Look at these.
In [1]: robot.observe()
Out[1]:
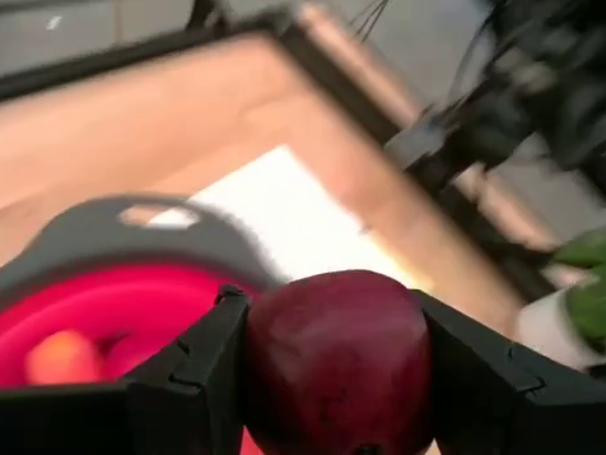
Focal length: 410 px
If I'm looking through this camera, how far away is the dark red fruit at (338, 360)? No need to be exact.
0.08m.
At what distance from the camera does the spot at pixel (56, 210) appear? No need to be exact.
0.40m.
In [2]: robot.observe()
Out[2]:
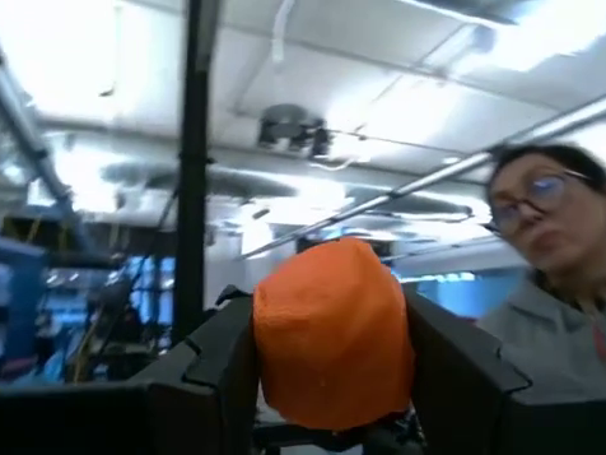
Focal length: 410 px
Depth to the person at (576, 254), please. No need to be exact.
0.52m.
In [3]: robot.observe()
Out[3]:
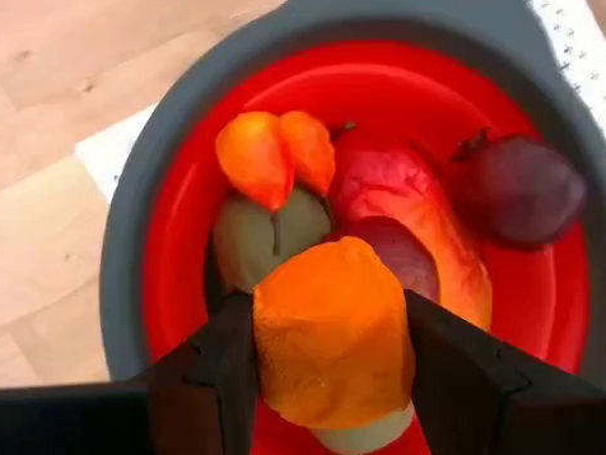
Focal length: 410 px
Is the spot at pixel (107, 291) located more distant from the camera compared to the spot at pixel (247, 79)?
No.
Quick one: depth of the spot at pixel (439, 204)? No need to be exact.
0.17m.
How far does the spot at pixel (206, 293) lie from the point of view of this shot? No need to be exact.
0.16m.
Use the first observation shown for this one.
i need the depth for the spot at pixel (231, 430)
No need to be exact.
0.07m.
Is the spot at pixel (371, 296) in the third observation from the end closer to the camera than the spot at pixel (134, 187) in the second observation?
Yes.
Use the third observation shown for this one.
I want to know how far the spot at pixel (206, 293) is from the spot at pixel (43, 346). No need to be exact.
0.22m.
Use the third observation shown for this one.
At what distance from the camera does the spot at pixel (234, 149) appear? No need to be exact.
0.14m.
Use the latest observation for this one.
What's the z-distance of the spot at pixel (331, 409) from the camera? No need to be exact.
0.09m.
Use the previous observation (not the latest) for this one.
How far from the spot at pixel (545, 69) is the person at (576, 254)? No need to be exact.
3.35m.
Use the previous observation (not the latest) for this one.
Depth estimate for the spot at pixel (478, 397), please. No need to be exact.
0.07m.
